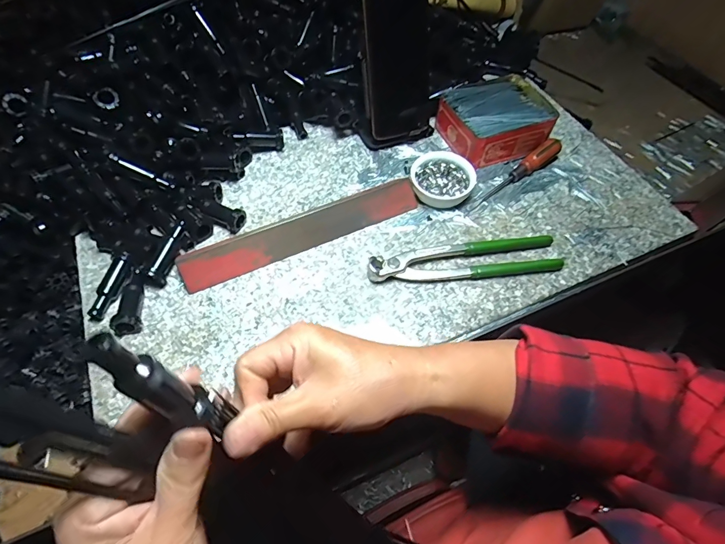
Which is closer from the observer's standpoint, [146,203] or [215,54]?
[146,203]

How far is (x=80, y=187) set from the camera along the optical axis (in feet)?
1.381

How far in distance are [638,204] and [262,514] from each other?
1.833ft

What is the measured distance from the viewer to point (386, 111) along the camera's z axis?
496 mm

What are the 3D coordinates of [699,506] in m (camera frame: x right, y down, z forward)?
(0.184, 0.128, 0.223)

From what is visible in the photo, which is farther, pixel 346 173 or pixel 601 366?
pixel 346 173

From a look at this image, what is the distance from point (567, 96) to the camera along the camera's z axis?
0.647 metres

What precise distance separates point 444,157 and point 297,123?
0.197 meters

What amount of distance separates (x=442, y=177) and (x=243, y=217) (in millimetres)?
235

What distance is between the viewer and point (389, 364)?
0.238 m

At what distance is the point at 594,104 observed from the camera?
62.8 centimetres

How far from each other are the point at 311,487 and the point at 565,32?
87.6 cm

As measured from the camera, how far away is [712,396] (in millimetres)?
260

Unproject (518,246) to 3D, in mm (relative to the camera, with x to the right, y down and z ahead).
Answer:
(170, -28, 443)

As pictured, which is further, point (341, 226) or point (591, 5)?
point (591, 5)

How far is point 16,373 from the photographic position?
35.8cm

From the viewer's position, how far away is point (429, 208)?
0.468 m

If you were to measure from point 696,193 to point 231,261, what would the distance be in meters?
0.582

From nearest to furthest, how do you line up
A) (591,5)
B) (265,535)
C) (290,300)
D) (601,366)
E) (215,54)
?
(601,366)
(290,300)
(265,535)
(215,54)
(591,5)

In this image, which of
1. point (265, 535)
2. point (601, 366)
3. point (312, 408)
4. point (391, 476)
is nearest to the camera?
point (312, 408)

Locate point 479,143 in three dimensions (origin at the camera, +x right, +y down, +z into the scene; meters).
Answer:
(0.137, -0.150, 0.476)

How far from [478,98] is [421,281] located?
0.272m

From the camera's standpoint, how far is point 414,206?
1.541 ft
